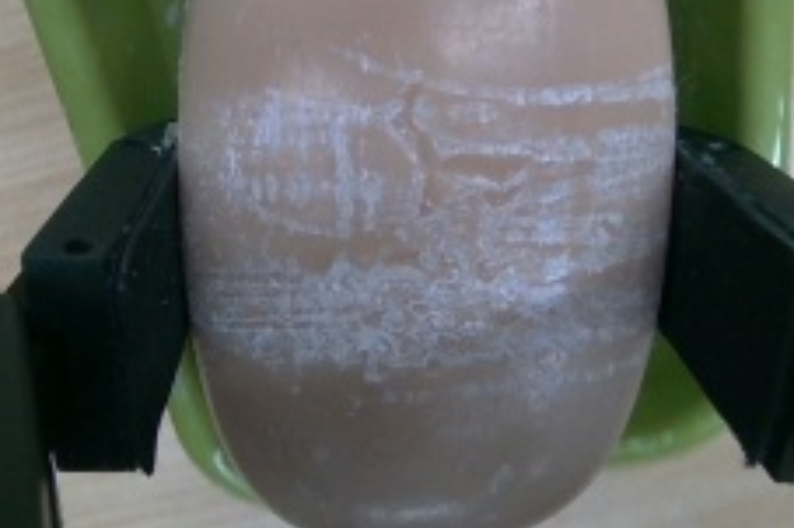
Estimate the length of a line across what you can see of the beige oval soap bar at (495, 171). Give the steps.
Physical size ≈ 4.8 cm
Edges: (183, 171), (669, 171)
Size in the image = 669 - 183 = 486 px
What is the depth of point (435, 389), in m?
0.075
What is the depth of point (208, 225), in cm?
7.5
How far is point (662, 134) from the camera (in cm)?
7.5
